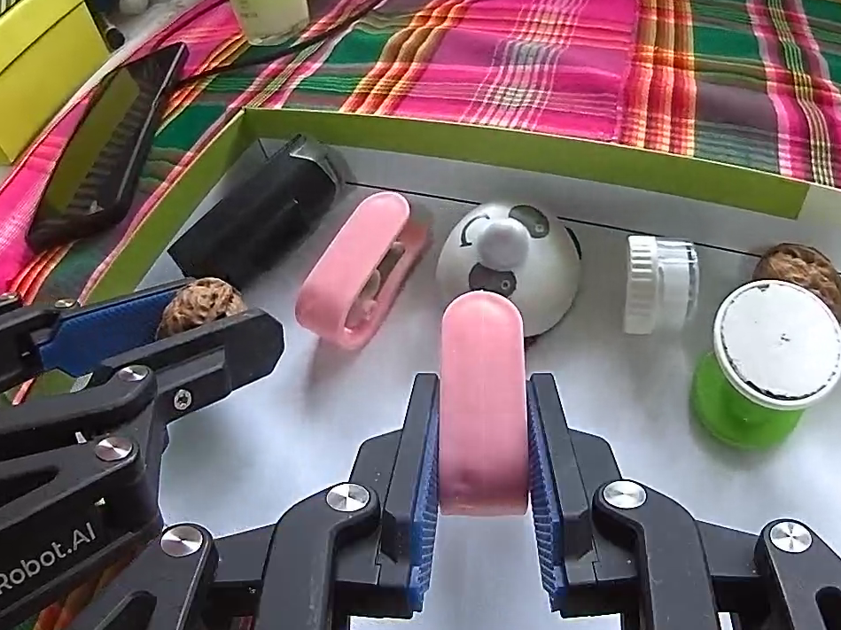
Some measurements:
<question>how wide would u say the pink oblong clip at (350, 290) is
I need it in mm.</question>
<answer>Around 25 mm</answer>
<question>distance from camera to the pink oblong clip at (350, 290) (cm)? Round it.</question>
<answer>Around 15 cm</answer>
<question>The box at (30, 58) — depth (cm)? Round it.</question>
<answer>Around 30 cm</answer>
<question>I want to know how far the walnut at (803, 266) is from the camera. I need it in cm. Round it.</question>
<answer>Around 13 cm</answer>
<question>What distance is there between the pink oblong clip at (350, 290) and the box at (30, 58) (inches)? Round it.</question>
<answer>Around 15 in</answer>
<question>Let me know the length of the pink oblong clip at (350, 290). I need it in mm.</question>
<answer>Around 48 mm</answer>
